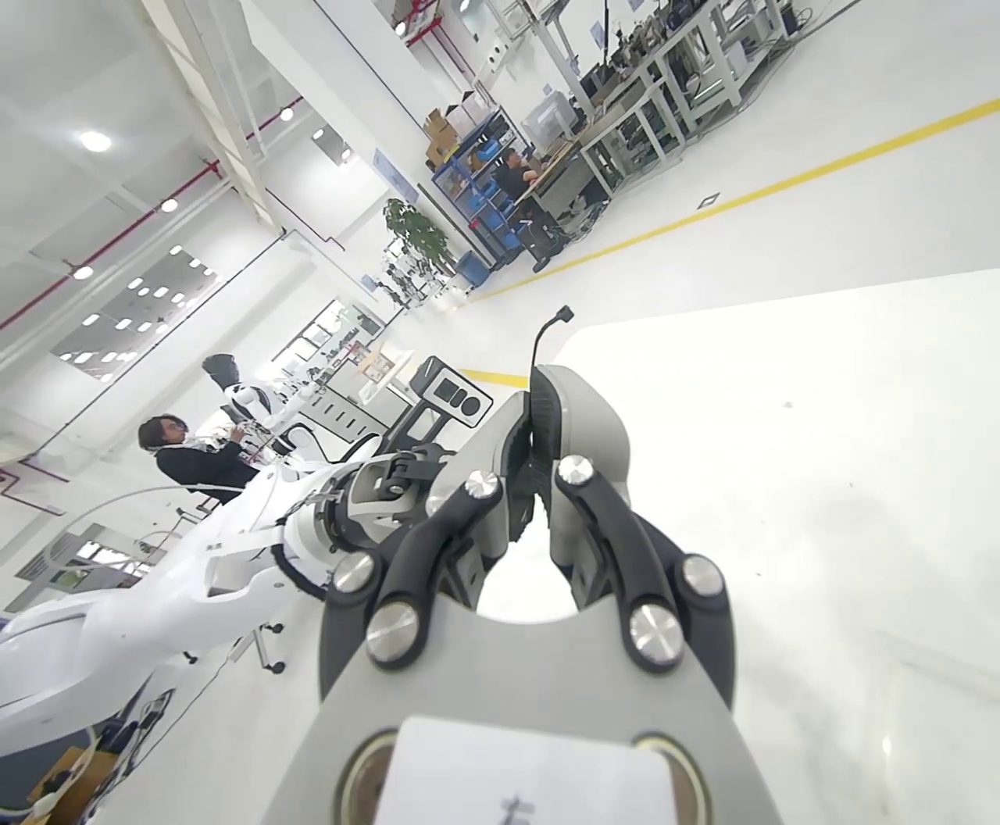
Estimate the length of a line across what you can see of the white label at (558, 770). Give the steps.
True size: about 3.6 cm
Opposite edges: (389, 770), (669, 770)
Size in the image = 669 - 389 = 280 px
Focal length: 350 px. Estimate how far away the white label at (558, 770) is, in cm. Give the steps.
Distance from the camera = focal length * true size / size in the image = 350 * 3.6 / 280 = 4.5 cm
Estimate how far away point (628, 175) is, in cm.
386.9
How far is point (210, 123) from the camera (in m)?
4.849
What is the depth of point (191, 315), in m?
5.432
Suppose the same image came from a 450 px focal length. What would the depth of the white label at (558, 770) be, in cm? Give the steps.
Distance from the camera = focal length * true size / size in the image = 450 * 3.6 / 280 = 5.8 cm
